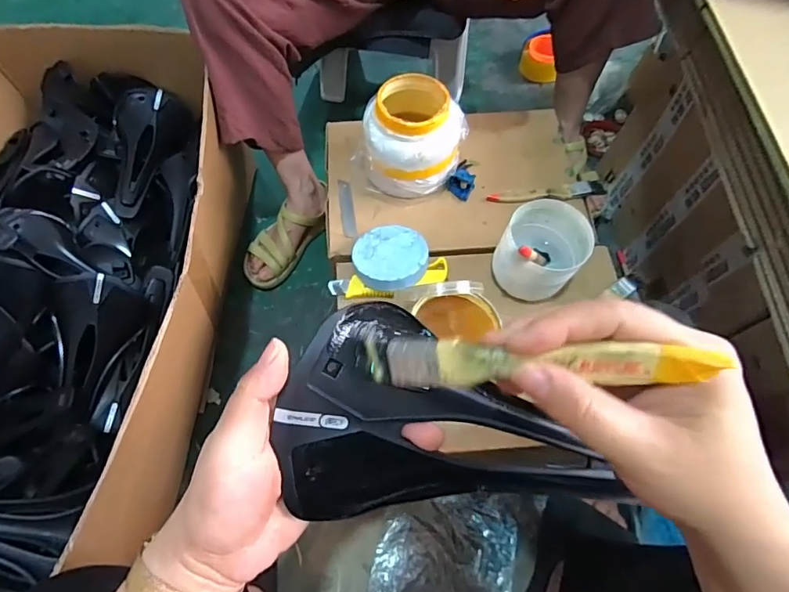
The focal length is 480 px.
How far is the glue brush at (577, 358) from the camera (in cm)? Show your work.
Edge pixels: (366, 356), (731, 368)
Real size parallel to the image plane: about 17.0 cm
Size in pixels = sqrt((731 - 366)^2 + (368 - 356)^2) = 365 px
Distance = focal length * real size / size in pixels = 480 * 17.0 / 365 = 22.4 cm
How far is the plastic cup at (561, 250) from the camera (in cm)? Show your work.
Edge pixels: (574, 207), (506, 294)
Real size parallel to the image plane: about 13.2 cm
Size in pixels = sqrt((574 - 506)^2 + (294 - 207)^2) = 110 px
Distance = focal length * real size / size in pixels = 480 * 13.2 / 110 = 57.6 cm
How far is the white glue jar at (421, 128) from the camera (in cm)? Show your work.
Edge pixels: (414, 73), (414, 197)
Real size parallel to the image plane: about 17.4 cm
Size in pixels = 197 - 73 = 124 px
Distance = focal length * real size / size in pixels = 480 * 17.4 / 124 = 67.4 cm
